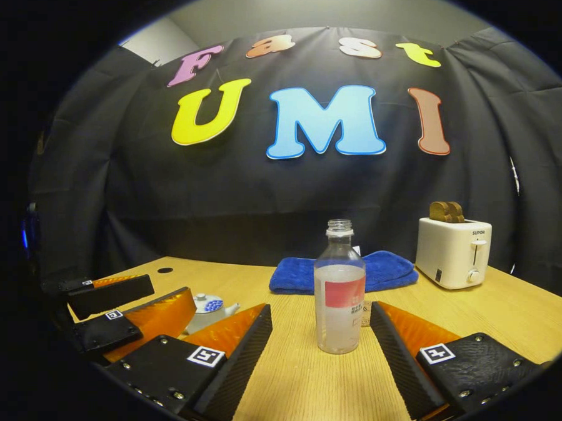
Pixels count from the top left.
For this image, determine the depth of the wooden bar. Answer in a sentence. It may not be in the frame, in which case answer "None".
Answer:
None
which is nearer, the surface at 401,225 or the white toaster
Answer in a sentence. It may not be in the frame, in which case answer "None".
Answer:
Measured from the camera, the closer of the surface at 401,225 and the white toaster is the white toaster.
